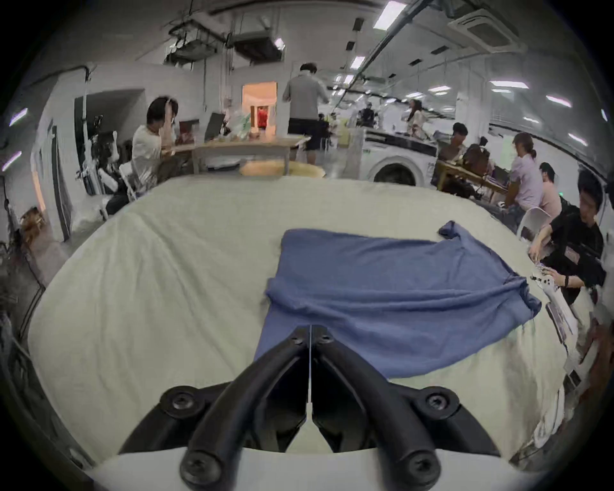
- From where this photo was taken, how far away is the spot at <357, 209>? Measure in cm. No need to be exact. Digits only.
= 56
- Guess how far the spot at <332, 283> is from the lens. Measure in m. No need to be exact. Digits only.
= 0.30
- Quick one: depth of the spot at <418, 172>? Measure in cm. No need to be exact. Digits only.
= 111
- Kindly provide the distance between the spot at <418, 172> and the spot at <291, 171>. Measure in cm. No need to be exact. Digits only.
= 106
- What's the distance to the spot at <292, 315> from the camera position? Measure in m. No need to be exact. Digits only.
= 0.25
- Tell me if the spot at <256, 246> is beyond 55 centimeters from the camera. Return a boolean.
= false
